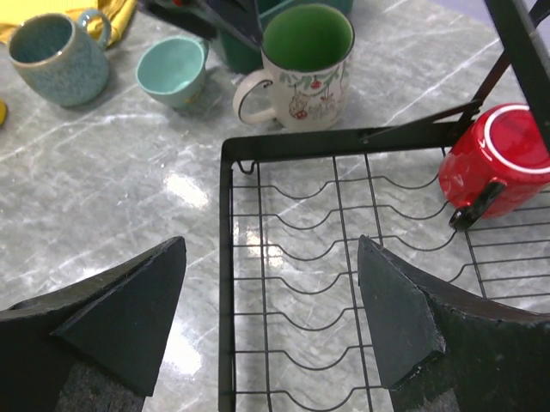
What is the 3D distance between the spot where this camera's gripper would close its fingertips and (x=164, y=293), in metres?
0.05

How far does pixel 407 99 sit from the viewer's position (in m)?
0.45

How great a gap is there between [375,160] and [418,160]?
48 mm

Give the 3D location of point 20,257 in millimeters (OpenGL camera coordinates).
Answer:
(-320, -66, -408)

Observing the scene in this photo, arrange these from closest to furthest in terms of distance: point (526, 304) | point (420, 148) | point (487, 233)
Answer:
point (526, 304) → point (487, 233) → point (420, 148)

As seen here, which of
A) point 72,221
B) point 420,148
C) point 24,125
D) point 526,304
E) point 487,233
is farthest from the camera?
point 24,125

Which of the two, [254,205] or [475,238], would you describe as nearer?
[475,238]

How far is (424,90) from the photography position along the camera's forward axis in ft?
1.48

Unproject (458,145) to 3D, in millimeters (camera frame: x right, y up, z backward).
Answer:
(177, 59, -335)

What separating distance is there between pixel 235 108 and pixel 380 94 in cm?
20.4

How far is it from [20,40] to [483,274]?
625 millimetres

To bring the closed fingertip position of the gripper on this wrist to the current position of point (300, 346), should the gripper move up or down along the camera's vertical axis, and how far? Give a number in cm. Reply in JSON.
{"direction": "down", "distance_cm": 12.0}

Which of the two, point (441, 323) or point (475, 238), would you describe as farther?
point (475, 238)

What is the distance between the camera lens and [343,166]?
416 millimetres

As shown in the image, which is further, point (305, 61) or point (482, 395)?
point (305, 61)

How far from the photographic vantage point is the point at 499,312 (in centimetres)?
7.1

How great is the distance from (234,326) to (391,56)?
416mm

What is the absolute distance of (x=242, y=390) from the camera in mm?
327

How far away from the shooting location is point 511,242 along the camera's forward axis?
0.34 meters

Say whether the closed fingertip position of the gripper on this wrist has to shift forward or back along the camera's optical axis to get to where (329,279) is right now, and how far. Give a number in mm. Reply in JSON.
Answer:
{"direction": "forward", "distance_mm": 198}

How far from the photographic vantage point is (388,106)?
44.6cm

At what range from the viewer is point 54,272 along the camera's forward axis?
397 mm

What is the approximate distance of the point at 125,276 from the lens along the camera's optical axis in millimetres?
98

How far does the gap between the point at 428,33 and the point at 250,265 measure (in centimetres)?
41.8

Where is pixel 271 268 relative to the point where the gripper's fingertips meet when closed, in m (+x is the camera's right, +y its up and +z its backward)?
(-0.006, -0.052, -0.221)

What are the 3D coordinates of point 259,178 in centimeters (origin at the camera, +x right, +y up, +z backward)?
(-2.7, 3.2, -41.0)

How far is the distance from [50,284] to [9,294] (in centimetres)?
5.0
